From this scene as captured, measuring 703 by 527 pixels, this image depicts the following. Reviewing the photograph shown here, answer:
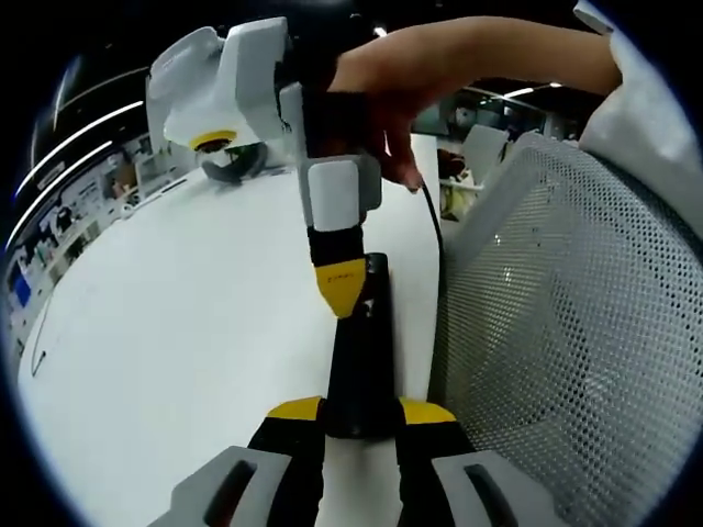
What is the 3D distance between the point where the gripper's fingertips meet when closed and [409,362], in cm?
4.1

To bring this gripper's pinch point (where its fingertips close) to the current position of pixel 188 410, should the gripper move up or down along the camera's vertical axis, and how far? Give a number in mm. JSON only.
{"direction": "down", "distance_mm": 41}

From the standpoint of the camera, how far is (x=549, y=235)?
0.117 m

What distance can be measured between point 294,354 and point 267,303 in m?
0.059

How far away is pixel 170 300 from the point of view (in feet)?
0.625

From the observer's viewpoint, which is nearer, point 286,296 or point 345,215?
point 345,215

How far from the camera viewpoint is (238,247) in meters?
0.259

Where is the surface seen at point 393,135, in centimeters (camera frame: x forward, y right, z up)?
(11.4, 1.7, 8.4)

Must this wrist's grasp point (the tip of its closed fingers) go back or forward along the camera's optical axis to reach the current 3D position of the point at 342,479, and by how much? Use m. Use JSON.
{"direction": "back", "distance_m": 0.033}

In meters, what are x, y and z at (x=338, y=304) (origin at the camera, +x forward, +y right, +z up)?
(0.139, -0.015, -0.014)

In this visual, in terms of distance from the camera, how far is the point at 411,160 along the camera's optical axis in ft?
0.428

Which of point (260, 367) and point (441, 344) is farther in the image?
point (441, 344)

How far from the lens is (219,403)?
0.393 feet

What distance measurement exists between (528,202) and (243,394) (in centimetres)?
25.3

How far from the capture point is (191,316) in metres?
0.175

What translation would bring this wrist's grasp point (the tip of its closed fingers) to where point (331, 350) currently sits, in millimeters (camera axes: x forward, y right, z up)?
(33, -20, 2)

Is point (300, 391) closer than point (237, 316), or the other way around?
point (300, 391)

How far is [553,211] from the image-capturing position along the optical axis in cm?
11.8

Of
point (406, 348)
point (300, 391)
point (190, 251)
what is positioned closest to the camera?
point (300, 391)

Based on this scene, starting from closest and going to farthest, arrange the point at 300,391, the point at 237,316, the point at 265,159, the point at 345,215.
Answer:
the point at 345,215
the point at 300,391
the point at 237,316
the point at 265,159

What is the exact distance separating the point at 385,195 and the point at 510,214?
0.766 feet

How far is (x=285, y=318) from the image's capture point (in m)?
0.178

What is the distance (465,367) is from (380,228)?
0.190 meters

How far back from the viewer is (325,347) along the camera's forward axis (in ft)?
0.521

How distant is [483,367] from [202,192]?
67.8 cm

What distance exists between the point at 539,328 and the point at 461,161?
4.151ft

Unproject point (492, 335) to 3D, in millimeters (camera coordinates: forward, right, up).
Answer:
(137, 87, -37)
